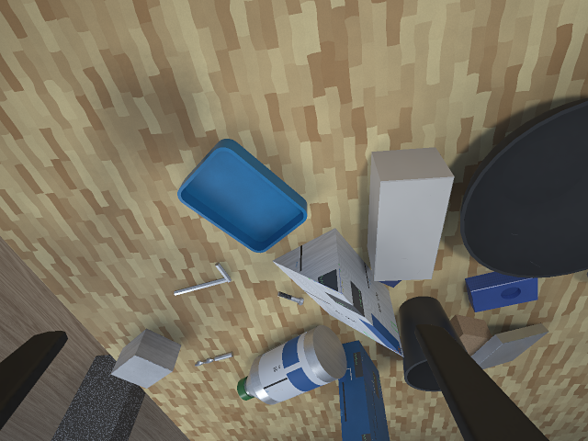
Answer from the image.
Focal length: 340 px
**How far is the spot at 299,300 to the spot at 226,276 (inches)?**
approx. 3.6 in

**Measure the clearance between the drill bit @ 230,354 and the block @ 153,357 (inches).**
approx. 1.5 in

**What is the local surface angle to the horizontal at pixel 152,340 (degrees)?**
approx. 90°

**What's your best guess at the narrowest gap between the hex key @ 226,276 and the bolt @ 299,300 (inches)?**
approx. 2.2 in

